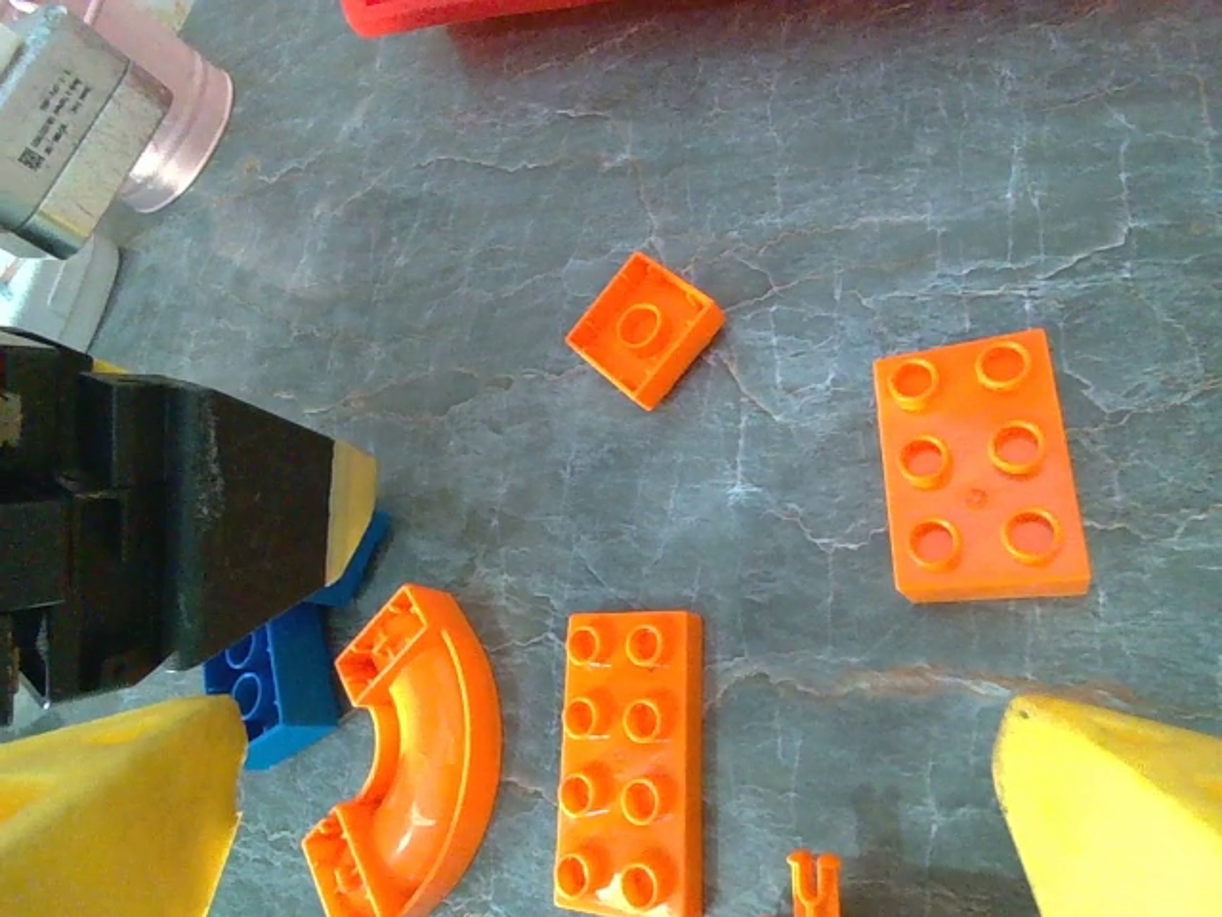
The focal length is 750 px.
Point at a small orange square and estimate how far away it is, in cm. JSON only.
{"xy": [652, 323], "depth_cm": 19.9}
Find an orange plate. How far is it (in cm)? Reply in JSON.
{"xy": [982, 497], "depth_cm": 13.5}
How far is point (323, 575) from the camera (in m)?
0.18
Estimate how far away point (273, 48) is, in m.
0.39
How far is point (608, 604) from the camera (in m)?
0.19
